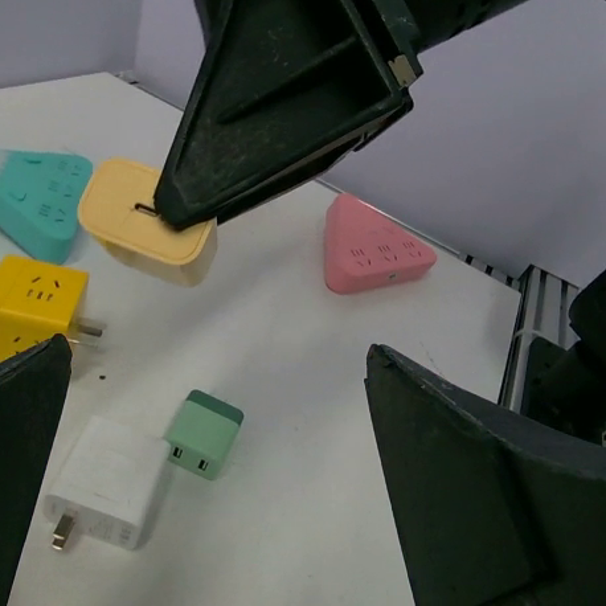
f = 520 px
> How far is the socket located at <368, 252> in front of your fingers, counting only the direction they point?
About 11.8 in
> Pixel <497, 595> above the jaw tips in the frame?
No
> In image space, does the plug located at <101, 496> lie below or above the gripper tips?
Below
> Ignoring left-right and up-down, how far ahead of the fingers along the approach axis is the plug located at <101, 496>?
About 0.3 in
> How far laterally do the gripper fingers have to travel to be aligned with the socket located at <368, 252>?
Right by 5.5 in
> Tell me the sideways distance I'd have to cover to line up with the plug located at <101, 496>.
Left by 2.6 in
